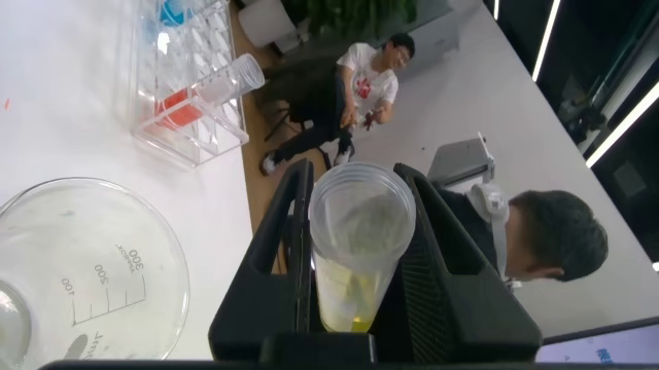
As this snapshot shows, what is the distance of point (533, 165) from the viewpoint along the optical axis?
2.863 m

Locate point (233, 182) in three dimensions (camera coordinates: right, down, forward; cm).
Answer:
(-12.1, -0.8, 43.0)

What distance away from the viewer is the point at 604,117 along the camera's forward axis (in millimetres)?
4069

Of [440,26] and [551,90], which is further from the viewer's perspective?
[551,90]

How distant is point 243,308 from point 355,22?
3.135 meters

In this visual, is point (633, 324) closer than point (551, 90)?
Yes

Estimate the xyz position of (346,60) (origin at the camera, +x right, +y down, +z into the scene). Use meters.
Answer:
(0.131, -0.866, 2.242)

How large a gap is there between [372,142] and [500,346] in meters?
3.527

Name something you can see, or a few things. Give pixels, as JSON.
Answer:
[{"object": "beaker", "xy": [92, 272]}, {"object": "tube", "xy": [356, 247]}]

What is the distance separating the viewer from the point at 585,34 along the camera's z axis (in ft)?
12.843

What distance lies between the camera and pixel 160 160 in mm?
324

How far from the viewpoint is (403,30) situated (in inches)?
119.65

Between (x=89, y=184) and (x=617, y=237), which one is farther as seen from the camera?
(x=617, y=237)

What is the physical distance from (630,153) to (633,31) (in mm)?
1694

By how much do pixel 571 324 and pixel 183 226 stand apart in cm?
293.9

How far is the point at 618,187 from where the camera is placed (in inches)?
166.99

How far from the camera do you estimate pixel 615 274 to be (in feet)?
7.798

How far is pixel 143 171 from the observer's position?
0.985 ft
